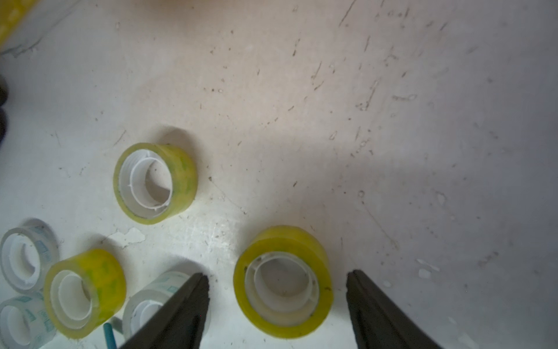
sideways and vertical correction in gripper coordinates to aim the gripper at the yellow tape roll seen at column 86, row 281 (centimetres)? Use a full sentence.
To center the yellow tape roll seen at column 86, row 281 on the tool axis, the gripper moves 11.9 centimetres left and 2.4 centimetres down.
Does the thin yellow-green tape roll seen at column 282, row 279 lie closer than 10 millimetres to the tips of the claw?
no
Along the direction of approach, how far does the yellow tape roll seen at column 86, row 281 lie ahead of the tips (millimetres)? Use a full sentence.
The forward offset of the yellow tape roll seen at column 86, row 281 from the gripper's fingertips along the approach axis is 16 millimetres.
